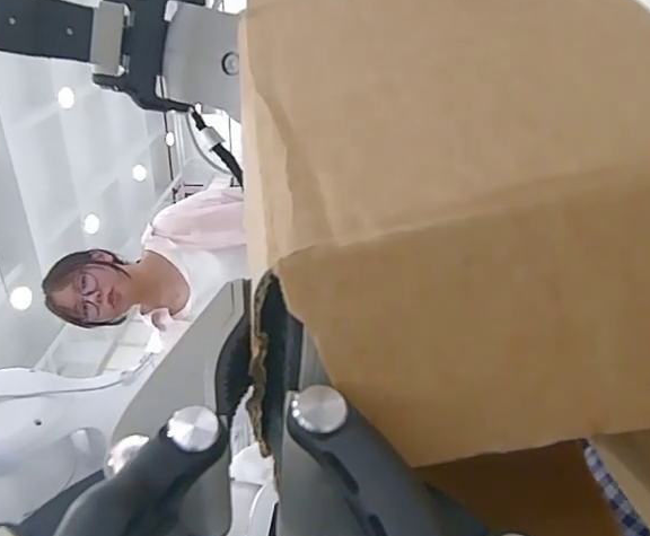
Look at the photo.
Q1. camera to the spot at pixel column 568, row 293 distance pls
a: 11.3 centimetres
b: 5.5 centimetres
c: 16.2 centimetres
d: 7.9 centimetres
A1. d

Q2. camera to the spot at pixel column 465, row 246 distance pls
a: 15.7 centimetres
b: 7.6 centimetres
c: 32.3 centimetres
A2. b

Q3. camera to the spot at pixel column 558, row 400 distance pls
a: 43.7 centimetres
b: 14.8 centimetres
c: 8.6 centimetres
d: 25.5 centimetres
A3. c

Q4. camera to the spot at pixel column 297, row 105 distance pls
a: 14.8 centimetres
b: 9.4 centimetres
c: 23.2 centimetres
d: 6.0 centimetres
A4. b

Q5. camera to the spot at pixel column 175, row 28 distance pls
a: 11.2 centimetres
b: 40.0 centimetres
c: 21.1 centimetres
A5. c

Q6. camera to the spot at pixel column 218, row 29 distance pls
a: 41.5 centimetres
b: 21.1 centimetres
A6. b

